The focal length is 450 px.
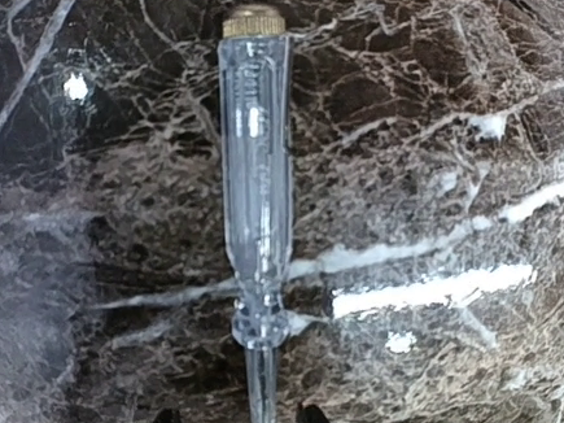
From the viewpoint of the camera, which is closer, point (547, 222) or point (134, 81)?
point (134, 81)

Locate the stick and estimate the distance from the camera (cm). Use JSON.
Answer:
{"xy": [256, 227], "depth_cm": 9.2}

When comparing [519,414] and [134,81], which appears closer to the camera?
[134,81]

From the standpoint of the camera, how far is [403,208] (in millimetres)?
106

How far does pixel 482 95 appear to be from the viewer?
103 mm

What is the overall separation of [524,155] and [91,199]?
0.364ft

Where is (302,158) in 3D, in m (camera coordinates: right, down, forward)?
(0.005, -0.012, 0.101)

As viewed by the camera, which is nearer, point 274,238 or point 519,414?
point 274,238

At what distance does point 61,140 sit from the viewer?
3.64 inches

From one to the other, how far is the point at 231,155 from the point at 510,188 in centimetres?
7.5

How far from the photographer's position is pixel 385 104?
0.100m

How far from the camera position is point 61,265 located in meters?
0.099

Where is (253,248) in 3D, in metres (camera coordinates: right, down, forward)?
(-0.006, 0.008, 0.094)

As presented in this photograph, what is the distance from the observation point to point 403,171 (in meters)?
0.104

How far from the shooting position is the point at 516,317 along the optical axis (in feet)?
0.390

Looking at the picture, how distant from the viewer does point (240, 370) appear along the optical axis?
0.111m

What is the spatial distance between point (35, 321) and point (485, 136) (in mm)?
125

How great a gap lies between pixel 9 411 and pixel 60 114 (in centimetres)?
9.0
